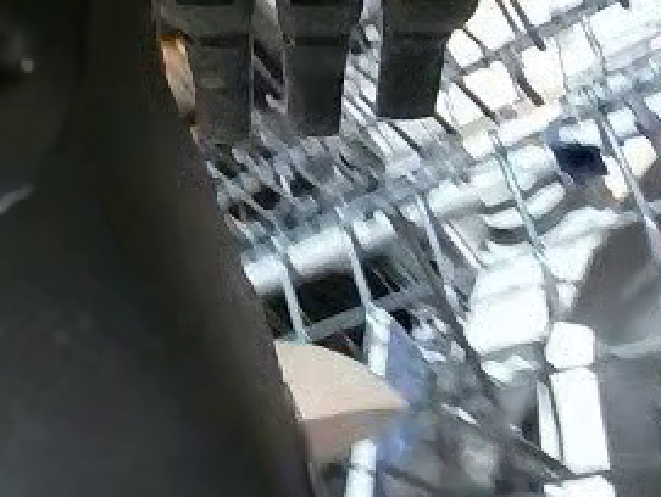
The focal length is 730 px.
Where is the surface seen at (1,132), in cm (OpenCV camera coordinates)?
(-2.3, -0.8, 4.9)

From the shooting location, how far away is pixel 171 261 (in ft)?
0.209

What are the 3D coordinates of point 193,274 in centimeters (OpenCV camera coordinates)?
(-1.3, 0.2, 6.7)

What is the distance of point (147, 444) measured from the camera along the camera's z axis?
0.069 m

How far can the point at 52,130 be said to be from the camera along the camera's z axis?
0.168 feet

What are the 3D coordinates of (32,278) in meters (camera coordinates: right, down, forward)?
(-0.023, 0.002, 0.055)

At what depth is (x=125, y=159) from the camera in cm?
5.7

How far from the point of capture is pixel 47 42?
49mm

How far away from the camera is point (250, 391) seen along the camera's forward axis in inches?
3.06

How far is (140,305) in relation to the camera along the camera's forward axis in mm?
62

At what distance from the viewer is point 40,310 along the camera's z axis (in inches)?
2.23

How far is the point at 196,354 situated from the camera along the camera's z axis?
0.069 metres
